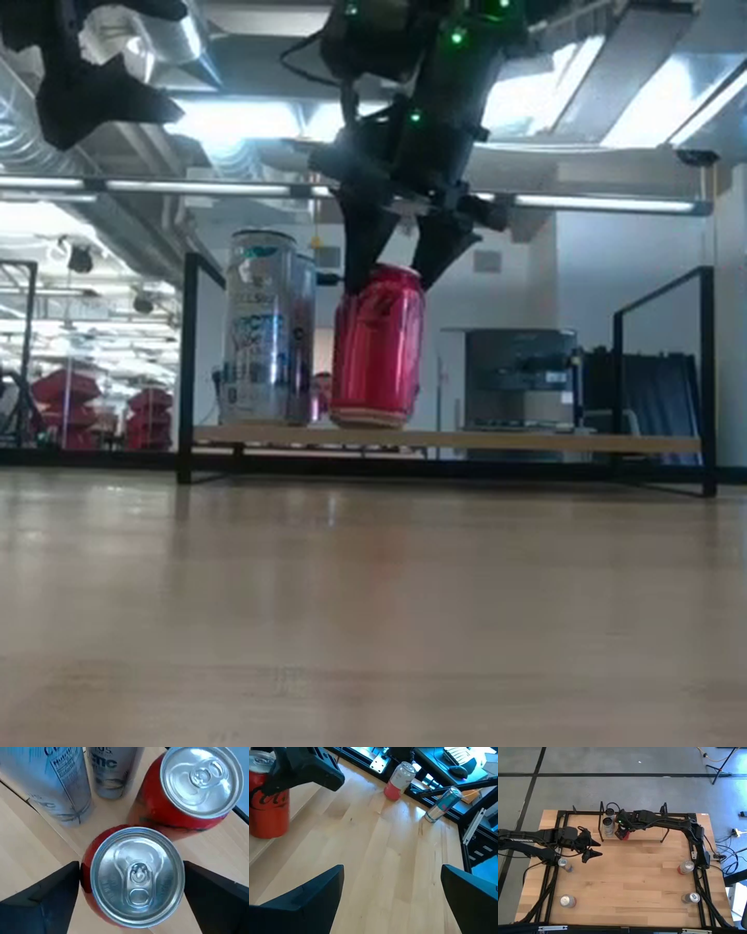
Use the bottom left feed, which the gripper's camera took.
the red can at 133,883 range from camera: 87 millimetres.
